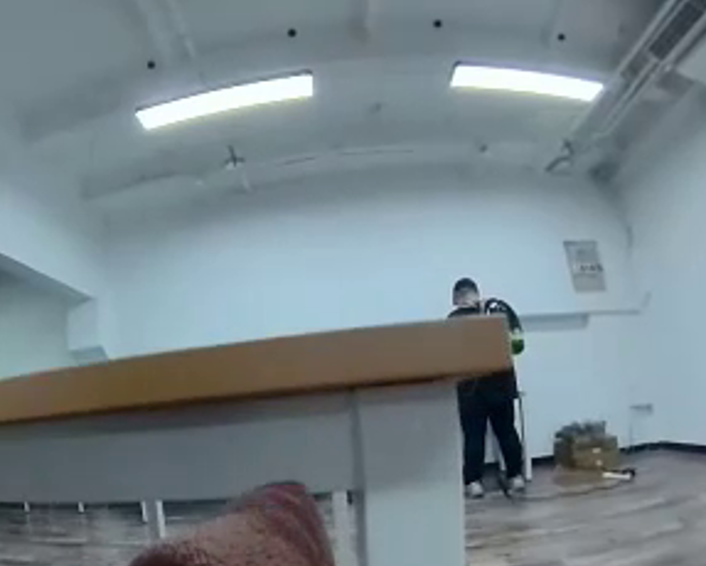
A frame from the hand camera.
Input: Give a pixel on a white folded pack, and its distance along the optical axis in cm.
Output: The camera can't see the white folded pack from here.
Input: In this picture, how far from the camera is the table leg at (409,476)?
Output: Around 16 cm.
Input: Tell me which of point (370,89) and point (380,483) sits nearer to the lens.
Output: Point (380,483) is the nearer one.
